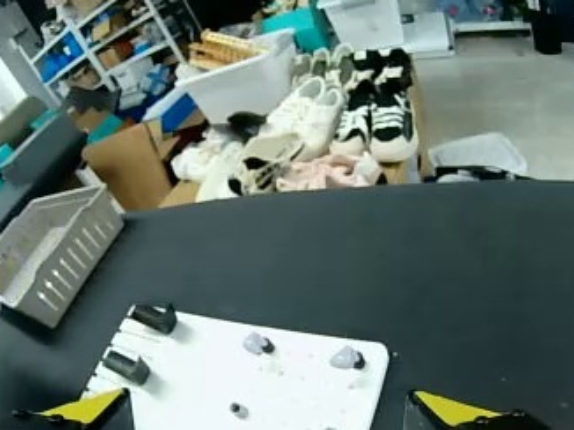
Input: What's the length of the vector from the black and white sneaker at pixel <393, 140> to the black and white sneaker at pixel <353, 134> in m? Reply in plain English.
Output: Looks like 0.110 metres.
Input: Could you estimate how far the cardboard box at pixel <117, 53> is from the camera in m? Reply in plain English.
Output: The depth is 3.305 metres.
